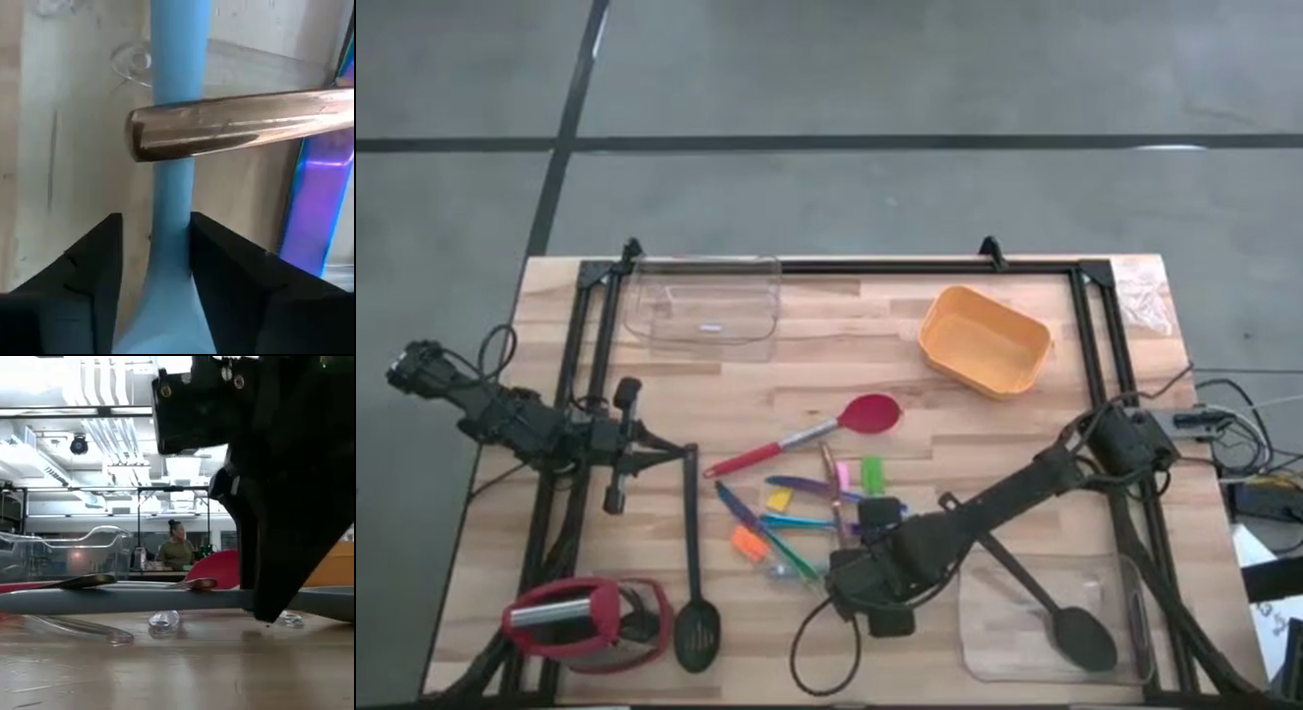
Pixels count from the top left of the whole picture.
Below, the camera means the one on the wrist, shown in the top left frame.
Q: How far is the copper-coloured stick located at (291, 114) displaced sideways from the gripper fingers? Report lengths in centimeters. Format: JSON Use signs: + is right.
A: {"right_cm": 3.4}
